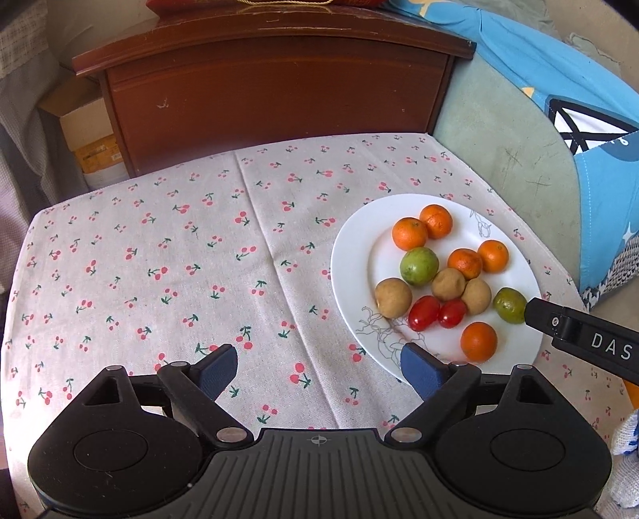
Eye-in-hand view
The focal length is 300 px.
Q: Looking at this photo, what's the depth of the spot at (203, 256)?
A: 23.8 centimetres.
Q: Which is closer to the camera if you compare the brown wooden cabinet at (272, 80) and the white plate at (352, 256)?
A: The white plate.
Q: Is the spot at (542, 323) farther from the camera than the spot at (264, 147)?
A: No.
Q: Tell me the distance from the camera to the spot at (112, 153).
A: 39.4 centimetres.
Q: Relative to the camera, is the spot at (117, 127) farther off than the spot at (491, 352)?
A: Yes.
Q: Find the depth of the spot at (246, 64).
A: 25.8 centimetres.
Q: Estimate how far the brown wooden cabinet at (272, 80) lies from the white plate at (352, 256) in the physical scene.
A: 22.6 centimetres.
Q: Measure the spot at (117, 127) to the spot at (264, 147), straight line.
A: 19.1 centimetres.
